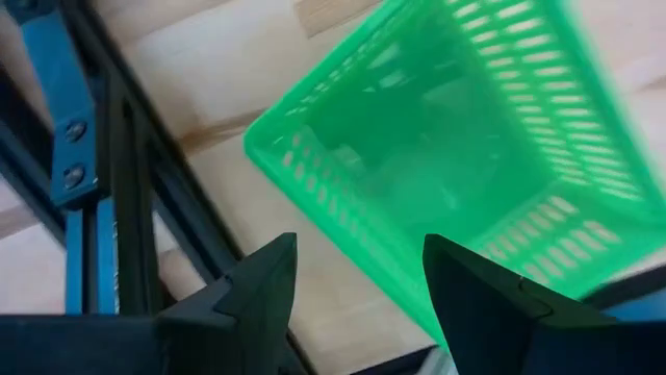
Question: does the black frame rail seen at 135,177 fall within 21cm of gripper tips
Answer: yes

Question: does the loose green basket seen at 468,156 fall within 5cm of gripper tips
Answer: no

